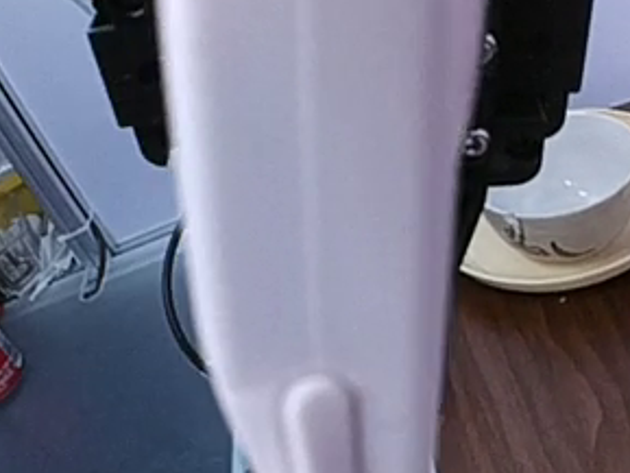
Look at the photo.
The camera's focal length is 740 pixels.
camera depth of the spot at (349, 410) (m)	0.046
camera depth of the spot at (40, 79) (m)	0.633
camera depth of the spot at (380, 417) (m)	0.046
camera depth of the spot at (40, 236) (m)	0.780
camera depth of the spot at (570, 465) (m)	0.360
